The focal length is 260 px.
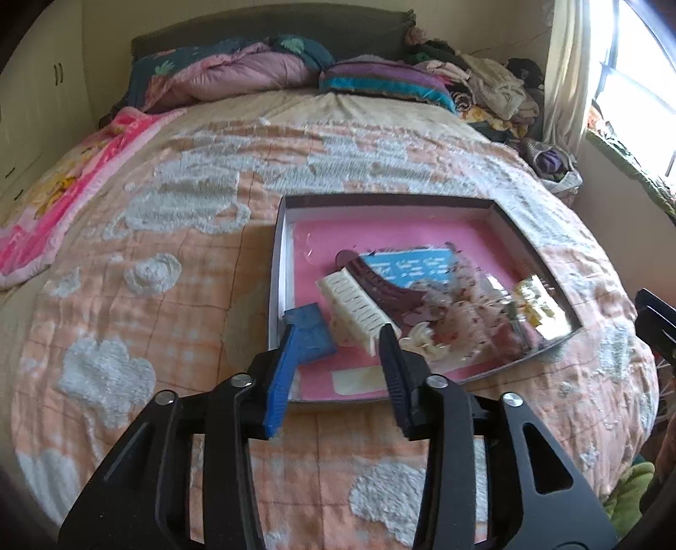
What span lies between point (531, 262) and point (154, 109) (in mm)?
1379

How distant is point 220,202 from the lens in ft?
1.090

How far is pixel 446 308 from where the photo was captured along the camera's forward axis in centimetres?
20.4

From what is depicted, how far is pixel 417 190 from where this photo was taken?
39.0 cm

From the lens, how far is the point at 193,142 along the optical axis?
0.484 m

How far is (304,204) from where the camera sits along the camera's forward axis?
29.8 centimetres

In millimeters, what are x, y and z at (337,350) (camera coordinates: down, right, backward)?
(66, 0, -205)

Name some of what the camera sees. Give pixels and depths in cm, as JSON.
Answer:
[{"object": "blue card", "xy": [416, 268], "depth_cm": 26.5}, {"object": "dark red clip", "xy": [380, 281], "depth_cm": 24.6}, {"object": "peach bedspread", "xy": [168, 296], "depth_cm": 22.3}, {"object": "white comb clip", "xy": [359, 306], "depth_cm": 18.9}]

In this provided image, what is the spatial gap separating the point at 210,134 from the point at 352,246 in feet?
1.636

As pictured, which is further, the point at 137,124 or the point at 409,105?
the point at 409,105

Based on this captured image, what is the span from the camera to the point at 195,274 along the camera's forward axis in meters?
0.244

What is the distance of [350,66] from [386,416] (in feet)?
3.949

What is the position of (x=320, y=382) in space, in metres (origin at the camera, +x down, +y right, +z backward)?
(0.086, -0.013, -0.186)

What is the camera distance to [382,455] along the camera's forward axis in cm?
15.0

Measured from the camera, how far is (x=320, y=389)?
0.182 m

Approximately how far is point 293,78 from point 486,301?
1.195 metres

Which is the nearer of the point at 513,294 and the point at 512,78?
the point at 513,294

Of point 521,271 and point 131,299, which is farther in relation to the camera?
point 521,271
